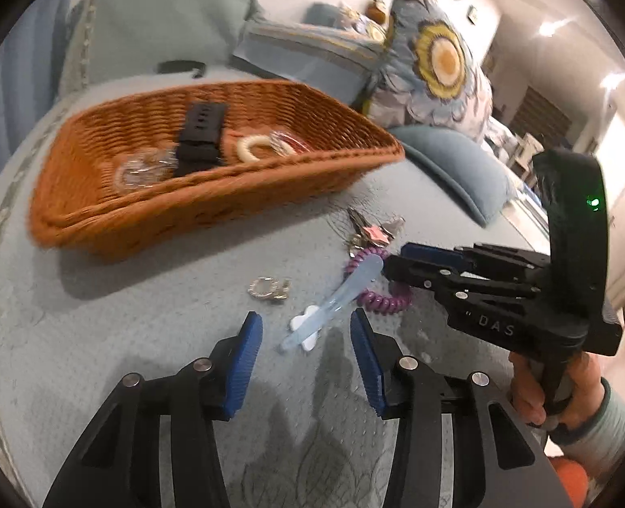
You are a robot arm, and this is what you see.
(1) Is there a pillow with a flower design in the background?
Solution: Yes, a pillow with a large yellow-centred flower is in the background.
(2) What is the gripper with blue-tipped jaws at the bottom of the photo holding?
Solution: It isn't holding anything; its jaws are apart and empty.
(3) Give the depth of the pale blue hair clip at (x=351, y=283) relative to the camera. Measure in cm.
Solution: about 15.7 cm
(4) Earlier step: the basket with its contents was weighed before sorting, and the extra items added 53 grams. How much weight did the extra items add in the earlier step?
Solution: 53 grams
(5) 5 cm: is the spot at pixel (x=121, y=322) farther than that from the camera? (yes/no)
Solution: yes
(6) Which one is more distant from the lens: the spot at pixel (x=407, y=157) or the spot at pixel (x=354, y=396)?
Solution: the spot at pixel (x=407, y=157)
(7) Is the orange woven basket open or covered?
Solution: The basket is open, with its contents showing.
